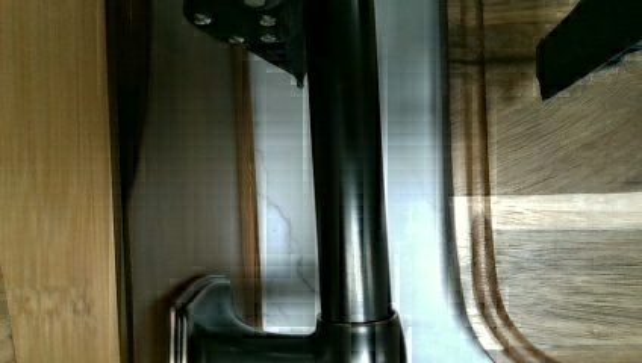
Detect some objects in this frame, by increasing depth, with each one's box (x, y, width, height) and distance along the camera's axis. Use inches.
bamboo board: [0, 0, 120, 363], 3.7 in
black metal faucet: [171, 0, 235, 363], 5.2 in
wooden cutting board: [448, 0, 194, 361], 7.6 in

